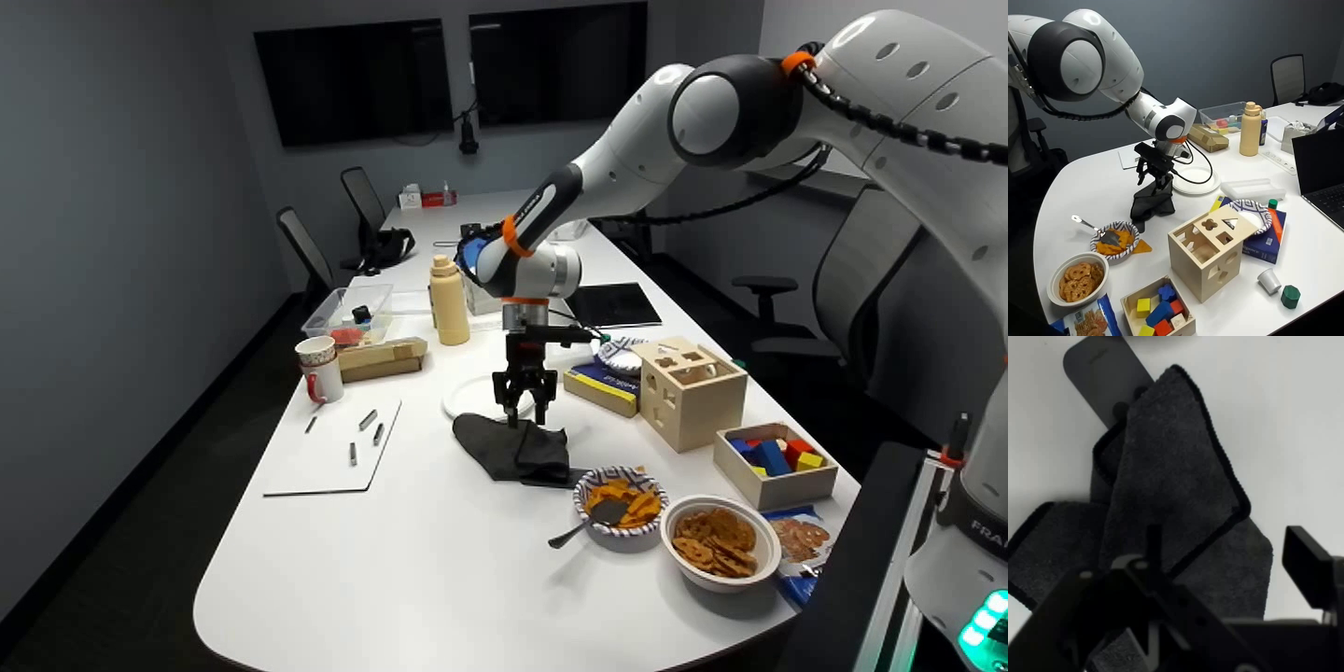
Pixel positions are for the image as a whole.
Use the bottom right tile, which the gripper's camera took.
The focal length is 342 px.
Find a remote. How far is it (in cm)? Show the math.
Location: (1099, 375)
Endpoints: (1081, 394), (1134, 353)
Span in pixels = √((1134 - 1081)² + (394 - 353)²) = 67 px
Actual span ≈ 4.7 cm
Distance = focal length × actual span / span in pixels = 342 × 4.7 / 67 = 24.0 cm
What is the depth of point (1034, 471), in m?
0.217
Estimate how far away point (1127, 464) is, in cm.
21.1
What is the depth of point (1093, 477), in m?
0.228
